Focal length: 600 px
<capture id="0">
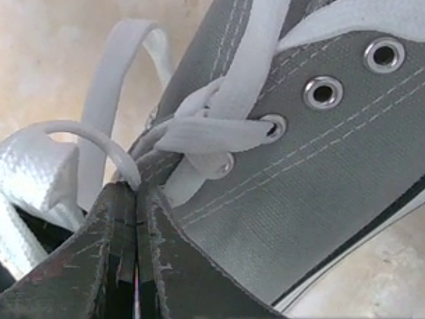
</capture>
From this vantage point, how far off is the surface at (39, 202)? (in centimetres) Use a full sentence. The distance from the camera to the surface at (39, 202) is 13.0 cm.
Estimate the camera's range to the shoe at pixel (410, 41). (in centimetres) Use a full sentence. From the viewpoint of this photo, the shoe at pixel (410, 41) is 14.2 cm away.
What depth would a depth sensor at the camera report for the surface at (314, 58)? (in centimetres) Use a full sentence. The camera is separated from the surface at (314, 58) by 14.5 cm.
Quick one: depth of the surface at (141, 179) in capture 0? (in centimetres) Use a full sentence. The distance between the lens and the surface at (141, 179) in capture 0 is 14.5 cm.
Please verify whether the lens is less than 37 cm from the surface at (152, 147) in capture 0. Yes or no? Yes.
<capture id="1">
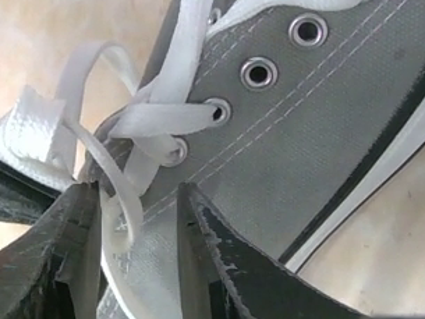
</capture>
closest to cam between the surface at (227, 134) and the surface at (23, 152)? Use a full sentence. The nearer to the camera, of the surface at (227, 134) and the surface at (23, 152), is the surface at (23, 152).
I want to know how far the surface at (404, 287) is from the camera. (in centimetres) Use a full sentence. The distance between the lens and the surface at (404, 287) is 18.9 cm.
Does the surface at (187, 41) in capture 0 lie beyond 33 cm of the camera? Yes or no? No.
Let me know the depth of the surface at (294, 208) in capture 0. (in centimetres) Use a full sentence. The camera is separated from the surface at (294, 208) in capture 0 by 16.7 cm.
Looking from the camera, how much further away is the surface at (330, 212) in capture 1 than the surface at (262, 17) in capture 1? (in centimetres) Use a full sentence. The surface at (330, 212) in capture 1 sits deeper in the scene than the surface at (262, 17) in capture 1, by 2.6 cm.
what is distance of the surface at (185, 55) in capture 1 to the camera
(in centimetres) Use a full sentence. The camera is separated from the surface at (185, 55) in capture 1 by 15.1 cm.
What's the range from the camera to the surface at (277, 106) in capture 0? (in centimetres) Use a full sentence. Seen from the camera, the surface at (277, 106) in capture 0 lies at a depth of 15.1 cm.
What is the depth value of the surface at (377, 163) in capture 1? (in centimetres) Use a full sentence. Measured from the camera, the surface at (377, 163) in capture 1 is 16.5 cm away.
